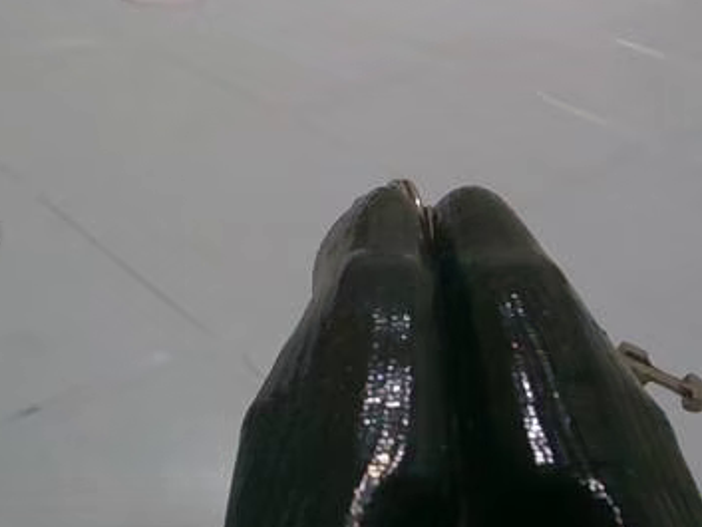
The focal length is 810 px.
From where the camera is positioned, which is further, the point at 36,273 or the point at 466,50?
the point at 466,50

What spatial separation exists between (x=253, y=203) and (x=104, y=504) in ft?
0.405

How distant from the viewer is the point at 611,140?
342 millimetres

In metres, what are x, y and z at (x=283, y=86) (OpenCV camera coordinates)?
(-0.031, -0.081, 0.362)

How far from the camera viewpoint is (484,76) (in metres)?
0.391

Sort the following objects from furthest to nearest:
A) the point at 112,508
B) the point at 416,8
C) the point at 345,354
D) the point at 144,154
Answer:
the point at 416,8
the point at 144,154
the point at 112,508
the point at 345,354

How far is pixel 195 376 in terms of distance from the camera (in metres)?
0.208

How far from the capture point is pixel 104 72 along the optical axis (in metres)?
0.360

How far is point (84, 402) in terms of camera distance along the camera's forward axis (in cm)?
19.8

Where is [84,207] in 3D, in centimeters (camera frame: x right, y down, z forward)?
(-8.9, -1.9, 26.5)

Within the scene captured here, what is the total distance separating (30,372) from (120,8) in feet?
0.940

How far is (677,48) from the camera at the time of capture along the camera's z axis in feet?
1.488

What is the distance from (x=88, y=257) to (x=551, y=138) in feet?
0.650

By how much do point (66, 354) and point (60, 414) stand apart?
0.020 meters

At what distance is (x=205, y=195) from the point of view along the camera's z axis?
0.906ft

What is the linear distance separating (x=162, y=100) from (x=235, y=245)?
0.382 feet

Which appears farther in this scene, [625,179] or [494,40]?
[494,40]

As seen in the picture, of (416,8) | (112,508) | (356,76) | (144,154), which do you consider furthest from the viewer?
(416,8)

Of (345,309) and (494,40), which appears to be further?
(494,40)

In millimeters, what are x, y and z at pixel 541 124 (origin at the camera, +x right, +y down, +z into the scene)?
(84, -62, 350)

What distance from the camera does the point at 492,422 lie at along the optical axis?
65mm

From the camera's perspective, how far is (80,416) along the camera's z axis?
7.68 inches

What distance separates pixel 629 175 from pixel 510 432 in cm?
27.5
